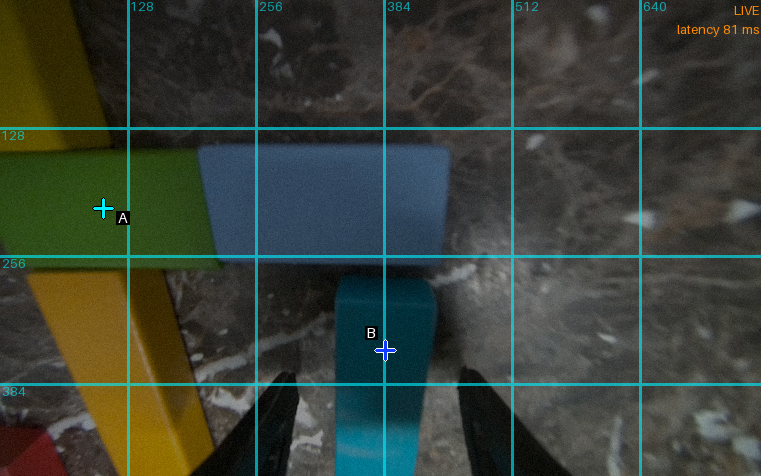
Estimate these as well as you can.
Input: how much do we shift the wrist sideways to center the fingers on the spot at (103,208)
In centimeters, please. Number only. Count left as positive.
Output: 7.0
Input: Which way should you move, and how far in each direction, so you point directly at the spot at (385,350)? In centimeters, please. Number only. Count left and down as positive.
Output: -0.3, -2.5
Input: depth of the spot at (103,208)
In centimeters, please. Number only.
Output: 6.9
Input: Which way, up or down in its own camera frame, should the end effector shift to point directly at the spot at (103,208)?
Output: up
